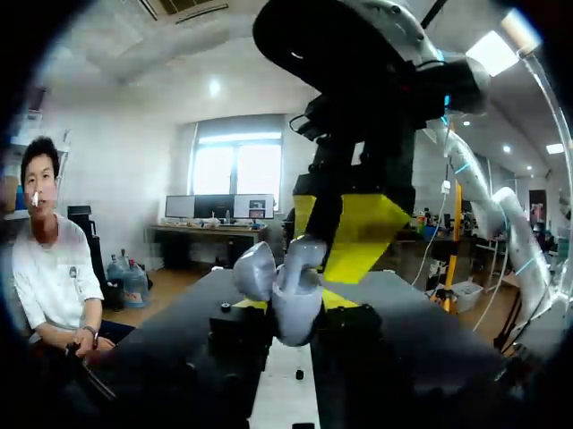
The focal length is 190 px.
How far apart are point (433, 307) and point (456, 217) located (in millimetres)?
691

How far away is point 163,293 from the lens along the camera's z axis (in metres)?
1.676

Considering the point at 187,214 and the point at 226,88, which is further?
the point at 187,214

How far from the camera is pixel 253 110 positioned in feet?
8.402

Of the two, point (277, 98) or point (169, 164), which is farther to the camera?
point (169, 164)

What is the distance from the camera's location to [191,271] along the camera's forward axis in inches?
99.11

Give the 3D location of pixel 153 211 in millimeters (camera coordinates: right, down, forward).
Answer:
(-2166, -109, 2300)

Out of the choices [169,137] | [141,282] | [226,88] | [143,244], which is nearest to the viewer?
[141,282]

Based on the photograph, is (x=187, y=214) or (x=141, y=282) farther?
(x=187, y=214)

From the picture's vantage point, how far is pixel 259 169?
2.912 meters

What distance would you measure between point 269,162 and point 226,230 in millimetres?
1385

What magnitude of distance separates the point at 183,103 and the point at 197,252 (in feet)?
7.966

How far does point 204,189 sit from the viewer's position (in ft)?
9.672

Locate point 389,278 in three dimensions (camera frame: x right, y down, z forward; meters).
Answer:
(0.327, 0.209, 0.574)

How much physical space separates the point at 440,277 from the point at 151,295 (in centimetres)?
295.4

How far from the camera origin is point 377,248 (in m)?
0.066

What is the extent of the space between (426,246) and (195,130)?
3.750 metres

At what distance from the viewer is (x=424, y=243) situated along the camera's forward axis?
4.309 feet

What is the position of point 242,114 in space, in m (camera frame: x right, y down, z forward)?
(-0.863, -1.704, 2.675)

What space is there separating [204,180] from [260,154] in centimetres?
106.8

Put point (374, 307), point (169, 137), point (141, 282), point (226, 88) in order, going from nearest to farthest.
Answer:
1. point (374, 307)
2. point (141, 282)
3. point (226, 88)
4. point (169, 137)

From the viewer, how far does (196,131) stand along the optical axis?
2823 mm

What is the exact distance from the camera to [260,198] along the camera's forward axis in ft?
8.451
